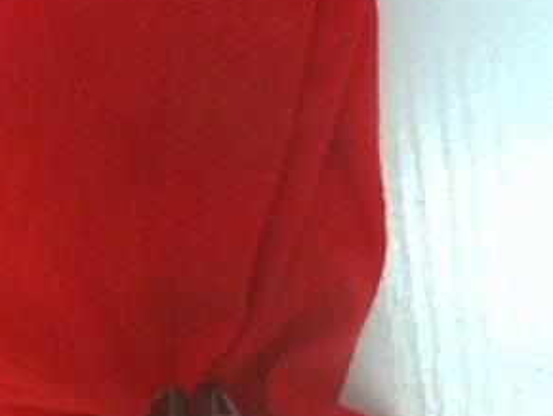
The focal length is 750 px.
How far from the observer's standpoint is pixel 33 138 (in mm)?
137

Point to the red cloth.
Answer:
[193, 407]

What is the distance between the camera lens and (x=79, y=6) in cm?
13.3

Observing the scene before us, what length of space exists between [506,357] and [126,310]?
0.249ft

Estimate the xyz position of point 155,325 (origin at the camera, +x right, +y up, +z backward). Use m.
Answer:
(-0.024, -0.023, -0.142)

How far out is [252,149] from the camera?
13.6 centimetres

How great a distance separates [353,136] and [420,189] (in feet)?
0.063

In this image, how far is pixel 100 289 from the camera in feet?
0.464

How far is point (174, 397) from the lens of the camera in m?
0.133

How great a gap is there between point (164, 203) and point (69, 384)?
4.2 centimetres

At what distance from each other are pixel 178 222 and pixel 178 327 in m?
0.021

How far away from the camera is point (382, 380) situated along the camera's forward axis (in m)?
0.152

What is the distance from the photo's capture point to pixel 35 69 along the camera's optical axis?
136 millimetres

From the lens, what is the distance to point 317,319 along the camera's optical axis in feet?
0.458

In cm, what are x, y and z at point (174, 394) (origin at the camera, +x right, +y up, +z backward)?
(-1.9, -3.5, -13.6)
